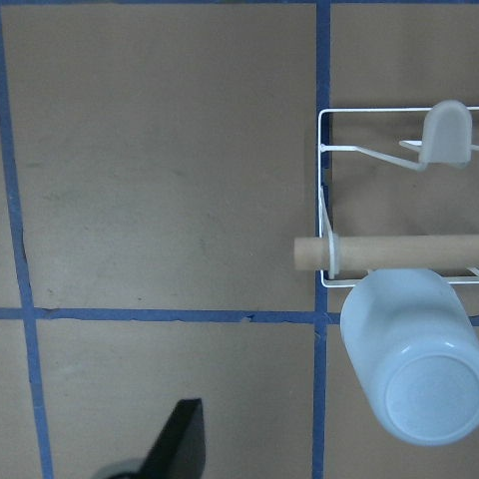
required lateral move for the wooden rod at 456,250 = right
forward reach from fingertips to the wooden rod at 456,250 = 2.8 centimetres
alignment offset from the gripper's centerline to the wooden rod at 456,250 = right by 4.7 centimetres and up by 5.0 centimetres
